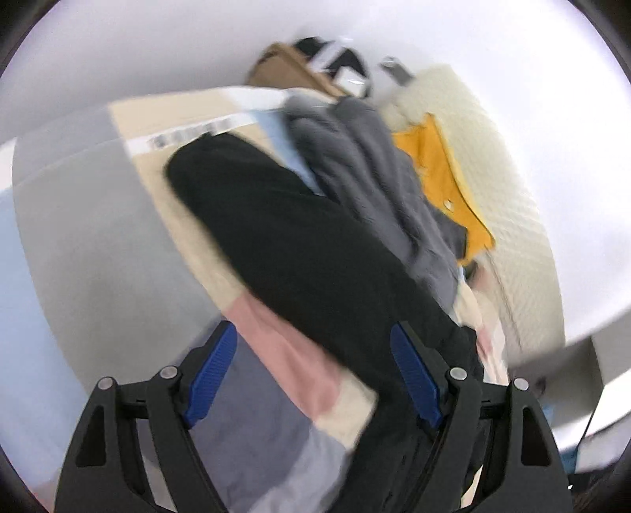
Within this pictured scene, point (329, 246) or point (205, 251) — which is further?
point (329, 246)

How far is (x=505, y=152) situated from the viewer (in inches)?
28.33

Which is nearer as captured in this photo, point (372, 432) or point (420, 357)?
point (420, 357)

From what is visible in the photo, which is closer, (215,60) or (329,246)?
(329,246)

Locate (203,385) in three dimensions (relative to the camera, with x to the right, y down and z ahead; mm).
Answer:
(-38, 44, 70)

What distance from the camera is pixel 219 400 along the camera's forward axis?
0.567 feet

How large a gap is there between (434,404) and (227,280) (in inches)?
8.43

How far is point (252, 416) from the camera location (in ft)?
0.60

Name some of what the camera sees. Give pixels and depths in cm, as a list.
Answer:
- jacket (284,237): 24.4 cm
- quilt (268,399): 20.2 cm

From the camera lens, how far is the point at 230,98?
14.30 inches

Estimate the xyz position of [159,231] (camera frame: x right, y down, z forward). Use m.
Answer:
(-0.150, -0.027, 0.202)

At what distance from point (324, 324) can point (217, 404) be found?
0.451ft

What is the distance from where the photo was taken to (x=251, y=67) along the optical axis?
76.1 centimetres

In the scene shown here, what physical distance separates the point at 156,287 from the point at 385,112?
1.09 metres

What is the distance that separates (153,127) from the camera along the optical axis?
0.777ft

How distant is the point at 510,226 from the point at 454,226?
39.5 centimetres

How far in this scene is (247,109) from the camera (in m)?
0.38

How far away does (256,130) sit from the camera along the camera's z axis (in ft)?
1.20
